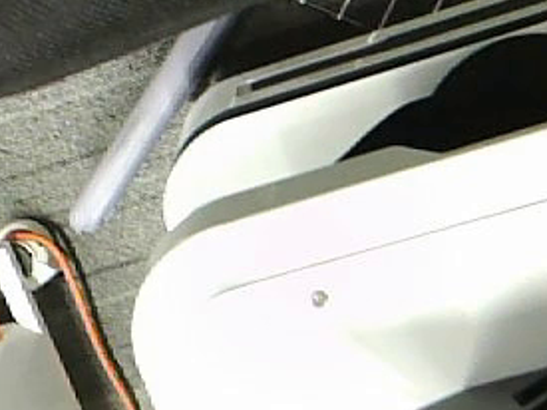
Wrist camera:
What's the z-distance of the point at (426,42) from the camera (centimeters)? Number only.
63.0

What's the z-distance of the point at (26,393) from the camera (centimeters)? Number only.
92.1

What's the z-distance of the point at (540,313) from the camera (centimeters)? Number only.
43.3

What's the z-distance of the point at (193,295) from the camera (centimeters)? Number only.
44.6

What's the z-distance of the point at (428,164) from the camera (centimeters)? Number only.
40.5

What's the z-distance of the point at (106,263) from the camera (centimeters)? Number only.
96.6

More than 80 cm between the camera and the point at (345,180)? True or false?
False

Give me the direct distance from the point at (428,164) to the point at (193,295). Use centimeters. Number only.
12.3

